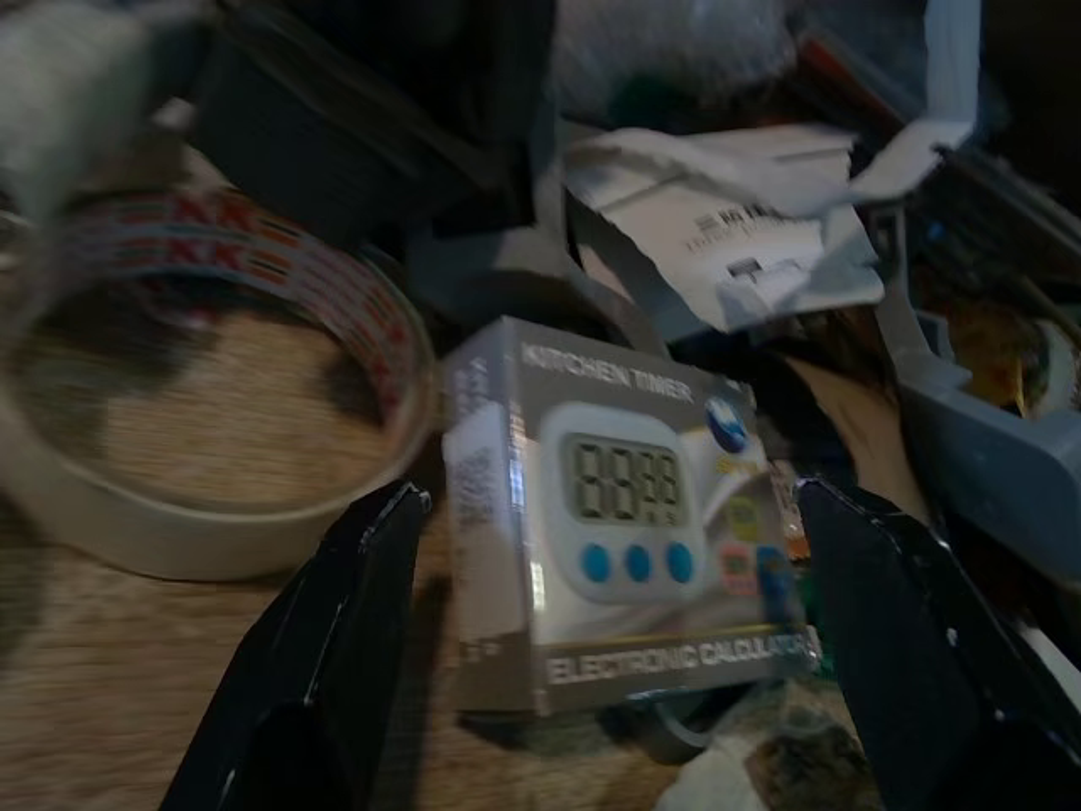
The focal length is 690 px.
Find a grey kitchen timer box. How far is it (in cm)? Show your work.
Position in the image: (625, 526)
Edge pixels: (615, 347), (636, 698)
Size in pixels = √((636 − 615)² + (698 − 347)²) = 352 px
Real size ≈ 7.3 cm
Depth = focal length × real size ÷ size in pixels = 690 × 7.3 ÷ 352 = 14.3 cm
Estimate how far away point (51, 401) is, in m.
0.14
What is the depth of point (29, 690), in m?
0.11
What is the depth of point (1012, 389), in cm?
29.2
